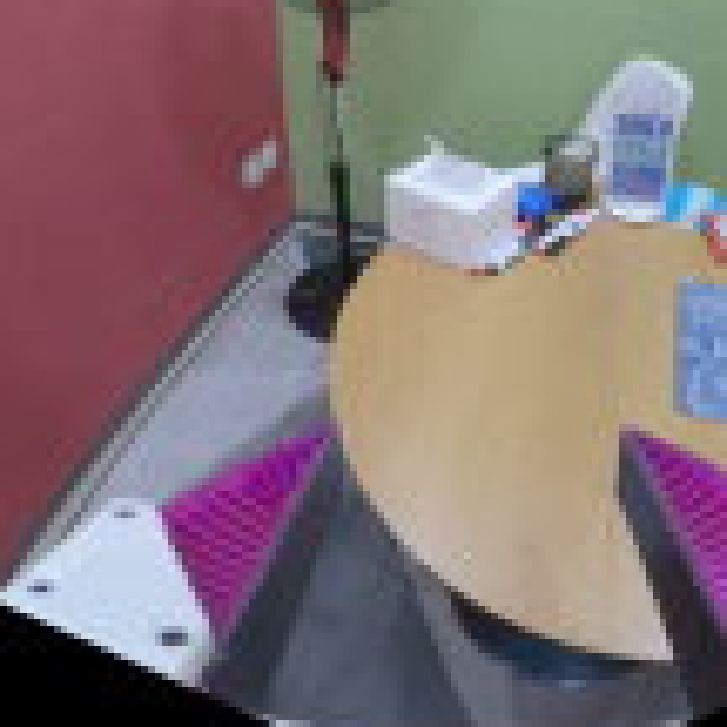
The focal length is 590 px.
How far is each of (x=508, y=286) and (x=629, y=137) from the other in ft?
0.97

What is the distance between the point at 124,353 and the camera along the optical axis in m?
1.49

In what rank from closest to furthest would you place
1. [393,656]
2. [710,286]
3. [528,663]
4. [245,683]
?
[245,683], [710,286], [528,663], [393,656]

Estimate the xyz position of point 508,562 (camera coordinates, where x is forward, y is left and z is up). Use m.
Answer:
(0.480, -0.115, -0.176)

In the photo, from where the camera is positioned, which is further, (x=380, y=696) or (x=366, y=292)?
(x=380, y=696)

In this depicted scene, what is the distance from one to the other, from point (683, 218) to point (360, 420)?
1.998 ft

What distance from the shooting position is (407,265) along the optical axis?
78.2 centimetres

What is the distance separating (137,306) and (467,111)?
109.3 centimetres

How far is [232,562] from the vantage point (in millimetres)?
110

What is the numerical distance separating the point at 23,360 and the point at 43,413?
0.508ft

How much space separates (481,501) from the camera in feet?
1.73

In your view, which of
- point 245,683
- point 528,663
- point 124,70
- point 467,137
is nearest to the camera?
point 245,683

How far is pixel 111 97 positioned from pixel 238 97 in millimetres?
522

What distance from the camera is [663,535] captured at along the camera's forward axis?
10.8 cm

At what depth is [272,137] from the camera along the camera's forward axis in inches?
72.44

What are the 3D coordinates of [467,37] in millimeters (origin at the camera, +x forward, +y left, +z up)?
(1429, -268, 894)

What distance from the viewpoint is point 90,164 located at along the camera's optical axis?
1.18m

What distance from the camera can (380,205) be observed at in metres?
1.95

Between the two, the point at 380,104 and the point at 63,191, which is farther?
the point at 380,104

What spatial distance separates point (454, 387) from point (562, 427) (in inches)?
4.79

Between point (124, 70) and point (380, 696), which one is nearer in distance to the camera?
point (380, 696)

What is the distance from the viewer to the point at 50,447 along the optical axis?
50.62 inches

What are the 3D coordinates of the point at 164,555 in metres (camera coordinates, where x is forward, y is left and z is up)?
(0.101, 0.038, -0.037)
